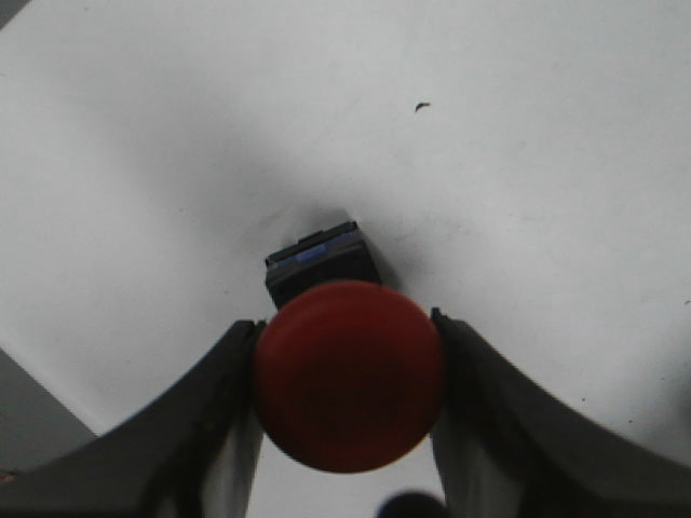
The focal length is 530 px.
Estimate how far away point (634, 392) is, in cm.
19.5
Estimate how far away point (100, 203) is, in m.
0.172
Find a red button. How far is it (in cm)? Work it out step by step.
Position in the image: (349, 356)
Edges: (348, 281), (348, 472)
Size in the image = 472 - 281 = 191 px
Physical size ~ 3.8 cm
Distance from the camera = focal length * physical size / size in the image = 530 * 3.8 / 191 = 10.5 cm
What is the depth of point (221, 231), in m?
0.176
